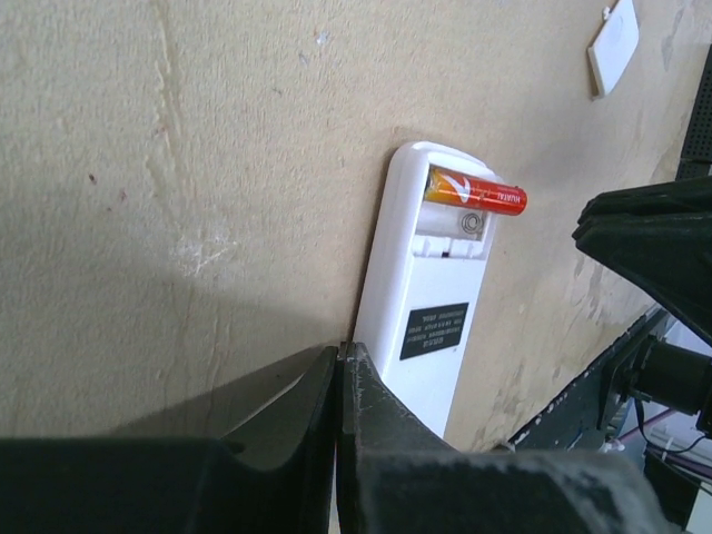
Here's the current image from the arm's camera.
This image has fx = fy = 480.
Depth estimate for the point at (240, 386), please. Report lengths in m. A rough figure will do. Answer in JSON.
=> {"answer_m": 0.13}
How much is the distance from the point at (96, 333) to the point at (490, 134)? Report lengths in m. A rough figure will do. Answer in JSON.
=> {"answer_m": 0.16}
Estimate the extra distance from the camera to the point at (490, 134) compared with the point at (280, 383). Report lengths in m. A rough figure will do. Answer in JSON.
=> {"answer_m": 0.05}
If I'm looking through this camera, how far away is the point at (97, 289)? Report lengths in m. A rough figure will do. Answer in JSON.
=> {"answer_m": 0.10}
Please identify which of the point at (639, 30) and the point at (96, 333) is nearest the camera. Answer in JSON.
=> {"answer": "point at (96, 333)"}
